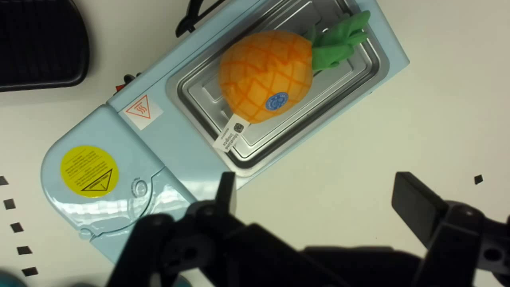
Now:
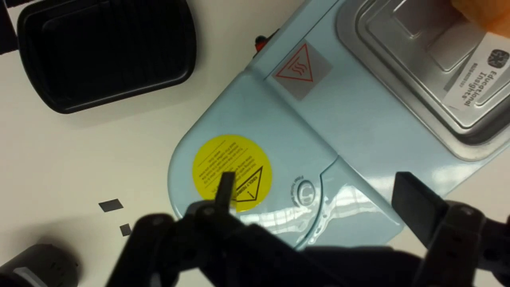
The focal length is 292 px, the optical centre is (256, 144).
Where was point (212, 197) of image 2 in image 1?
[75, 186]
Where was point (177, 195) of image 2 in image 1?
[48, 182]
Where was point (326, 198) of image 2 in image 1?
[154, 192]
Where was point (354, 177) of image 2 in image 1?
[173, 181]
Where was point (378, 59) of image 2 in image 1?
[191, 111]
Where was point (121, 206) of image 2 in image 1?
[6, 183]
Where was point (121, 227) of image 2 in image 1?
[5, 201]
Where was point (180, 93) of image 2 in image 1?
[73, 93]
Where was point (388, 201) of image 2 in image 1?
[194, 197]
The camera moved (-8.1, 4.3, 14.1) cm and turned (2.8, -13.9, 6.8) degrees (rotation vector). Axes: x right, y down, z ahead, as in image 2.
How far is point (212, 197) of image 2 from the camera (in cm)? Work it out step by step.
Same point in image 1: (75, 186)
Lens distortion: small
With the camera's turn undone = (75, 186) rotated by (-2.8, 13.9, -6.8) degrees = (167, 211)
Shift in x = 167 - 212 = -45 px
Pixels from centre = 167 - 256 = -89 px
Depth = (focal length * move right - pixels from centre * move ahead) / shift = (292 * (-8.1) - (-89) * 14.1) / (-45) = (-2365.2 - (-1254.9)) / (-45) = -1110.3 / (-45) = 24.7 cm
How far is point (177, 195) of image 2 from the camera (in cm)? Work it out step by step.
Same point in image 1: (48, 182)
Lens distortion: small
With the camera's turn undone = (48, 182) rotated by (-2.8, 13.9, -6.8) degrees = (145, 209)
Shift in x = 145 - 177 = -32 px
Pixels from centre = 145 - 256 = -111 px
Depth = (focal length * move right - pixels from centre * move ahead) / shift = (292 * (-8.1) - (-111) * 14.1) / (-32) = (-2365.2 - (-1565.1)) / (-32) = -800.1 / (-32) = 25.0 cm
